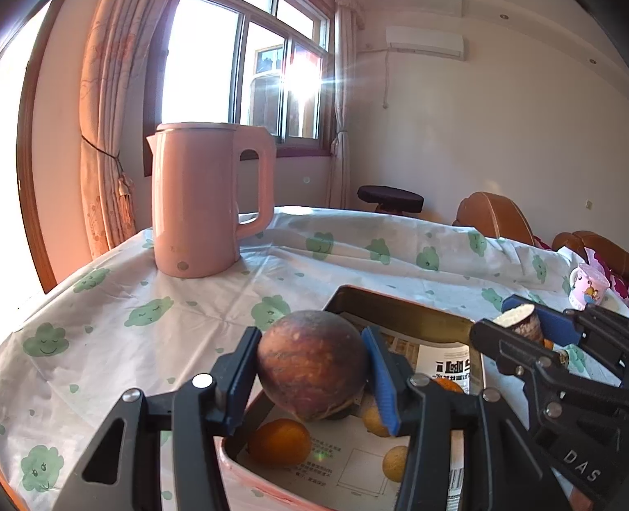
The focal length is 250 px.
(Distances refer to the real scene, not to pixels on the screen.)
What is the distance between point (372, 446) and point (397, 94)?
2718mm

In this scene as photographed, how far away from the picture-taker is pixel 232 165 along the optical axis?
0.32 m

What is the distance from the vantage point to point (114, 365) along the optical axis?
16.5 cm

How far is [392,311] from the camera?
9.51 inches

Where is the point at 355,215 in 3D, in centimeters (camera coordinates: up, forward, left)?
(7.1, 43.9, -7.3)

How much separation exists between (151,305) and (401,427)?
30.1 cm

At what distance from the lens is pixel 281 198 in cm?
176.4

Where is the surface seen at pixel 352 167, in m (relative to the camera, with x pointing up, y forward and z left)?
(0.923, 2.496, -0.396)

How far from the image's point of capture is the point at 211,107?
1.11 metres

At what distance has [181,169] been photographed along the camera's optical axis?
0.903 ft

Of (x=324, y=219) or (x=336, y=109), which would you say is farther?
(x=336, y=109)

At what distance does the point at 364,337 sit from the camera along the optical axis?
11.0 cm

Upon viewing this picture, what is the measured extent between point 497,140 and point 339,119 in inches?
62.18

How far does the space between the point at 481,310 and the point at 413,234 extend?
18.0 centimetres

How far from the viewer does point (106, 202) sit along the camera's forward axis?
599mm

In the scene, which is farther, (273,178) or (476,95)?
(476,95)

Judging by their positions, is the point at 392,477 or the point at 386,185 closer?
the point at 392,477

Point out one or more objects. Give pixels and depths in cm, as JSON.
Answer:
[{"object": "tall pink kettle", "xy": [200, 202], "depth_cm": 30.2}, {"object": "shallow pink-walled box", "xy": [401, 311], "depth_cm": 23.7}, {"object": "round reddish-brown fruit", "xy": [313, 370], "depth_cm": 8.2}, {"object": "cloud-print tablecloth", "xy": [134, 337], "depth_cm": 20.5}]
